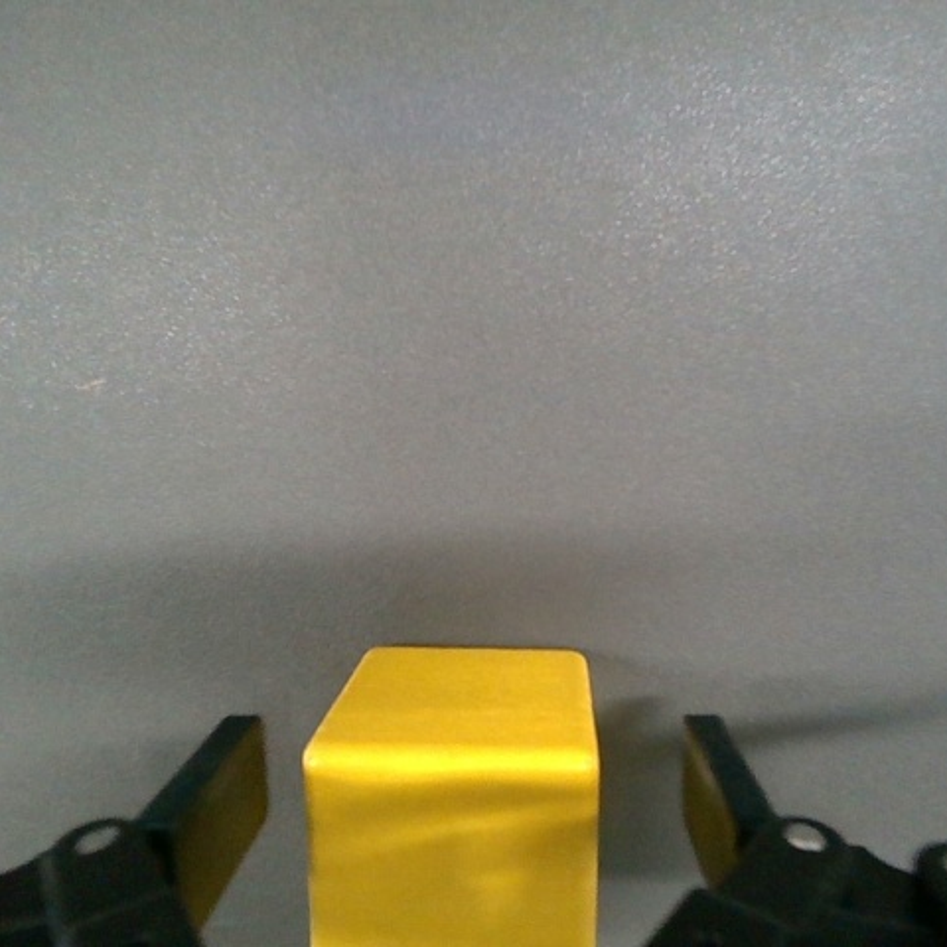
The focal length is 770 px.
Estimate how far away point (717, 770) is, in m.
0.128
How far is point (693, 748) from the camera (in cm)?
14.0
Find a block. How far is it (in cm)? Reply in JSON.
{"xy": [452, 760], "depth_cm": 12.4}
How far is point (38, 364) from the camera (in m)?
0.170
